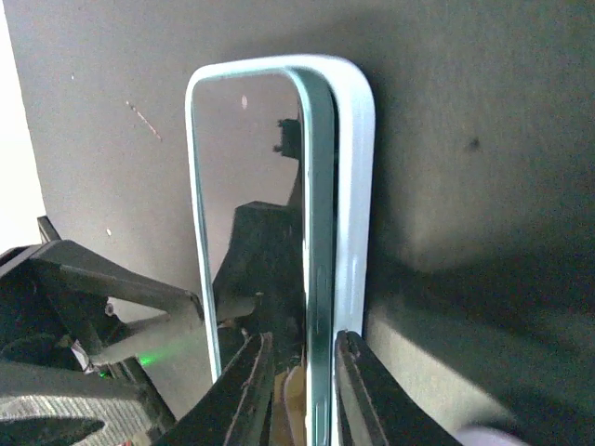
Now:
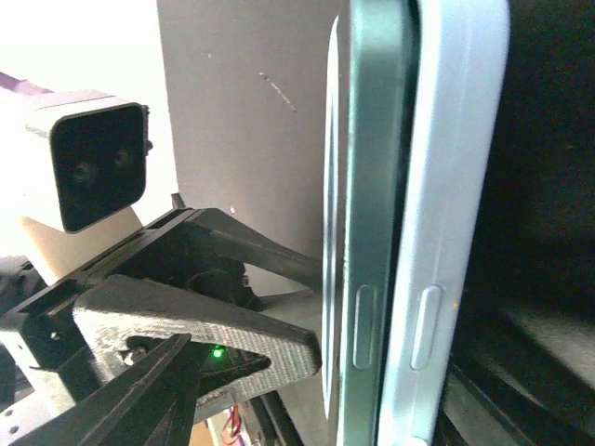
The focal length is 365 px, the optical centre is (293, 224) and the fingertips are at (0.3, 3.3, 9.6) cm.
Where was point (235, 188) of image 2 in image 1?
[109, 209]
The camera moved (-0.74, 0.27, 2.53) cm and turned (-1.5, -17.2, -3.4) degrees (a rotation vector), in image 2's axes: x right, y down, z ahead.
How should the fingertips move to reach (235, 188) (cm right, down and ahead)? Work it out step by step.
In image 1: (109, 209)
Lens distortion: small
Corrected for the turn = (109, 209) rotated by (1.5, 17.2, 3.4) degrees = (233, 194)
Parallax in y = 194 - 188 = 6 px, too small to triangulate
Depth by eye: about 26.9 cm
Right of the camera = (x - centre x) * depth / focal length = (235 - 293) * 26.9 / 365 = -4.3 cm
Down from the camera = (y - centre y) * depth / focal length = (188 - 224) * 26.9 / 365 = -2.7 cm
From the fingertips = (right, down, depth) - fingertips = (-4.3, -2.7, 26.9) - (0.3, 3.3, 9.6) = (-4.6, -6.0, 17.3) cm
Between the fingers? no
